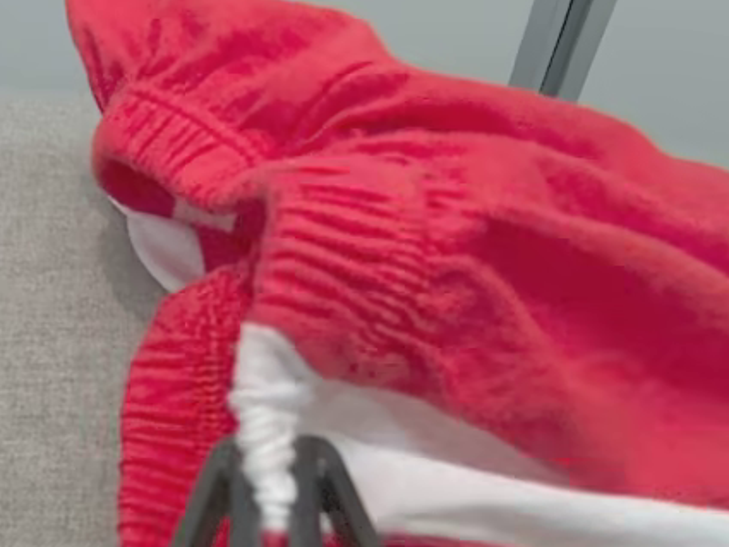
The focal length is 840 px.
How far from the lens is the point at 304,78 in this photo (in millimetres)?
171

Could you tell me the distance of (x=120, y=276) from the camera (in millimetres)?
211

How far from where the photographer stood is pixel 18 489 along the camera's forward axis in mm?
148

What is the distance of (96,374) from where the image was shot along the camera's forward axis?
0.584ft

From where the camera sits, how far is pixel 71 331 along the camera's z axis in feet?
0.621

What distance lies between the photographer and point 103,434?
163mm

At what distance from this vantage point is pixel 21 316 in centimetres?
19.1
